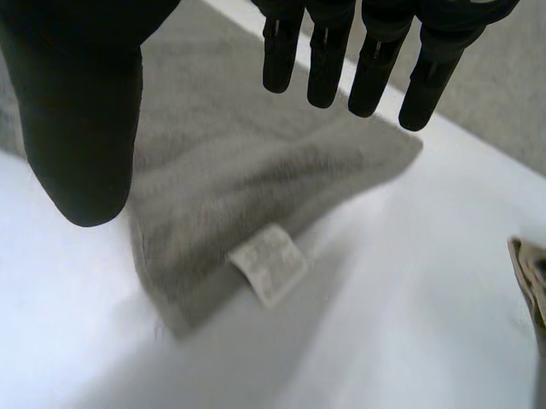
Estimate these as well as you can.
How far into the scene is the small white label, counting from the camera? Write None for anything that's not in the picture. Around 21.7 centimeters.
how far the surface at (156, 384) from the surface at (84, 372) It comes to 3.2 centimeters.
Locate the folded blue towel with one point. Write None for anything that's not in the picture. None
